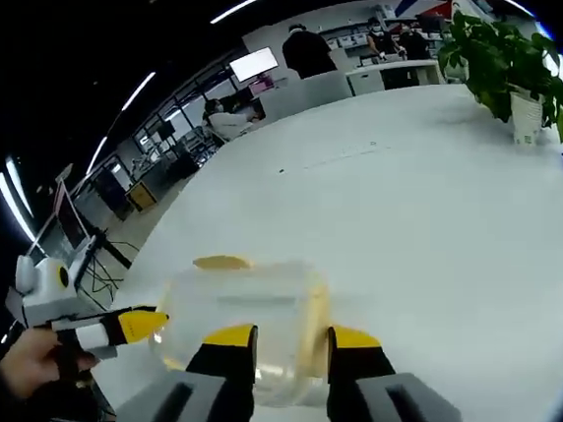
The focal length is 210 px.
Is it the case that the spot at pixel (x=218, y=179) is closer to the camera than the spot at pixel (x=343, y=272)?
No.
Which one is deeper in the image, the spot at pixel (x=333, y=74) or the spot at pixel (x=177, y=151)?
the spot at pixel (x=177, y=151)
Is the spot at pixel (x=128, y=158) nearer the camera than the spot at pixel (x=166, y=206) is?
No.
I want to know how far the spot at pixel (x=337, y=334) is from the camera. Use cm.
It's 8.8cm away.
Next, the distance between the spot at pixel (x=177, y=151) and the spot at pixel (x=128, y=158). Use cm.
approx 195.5cm
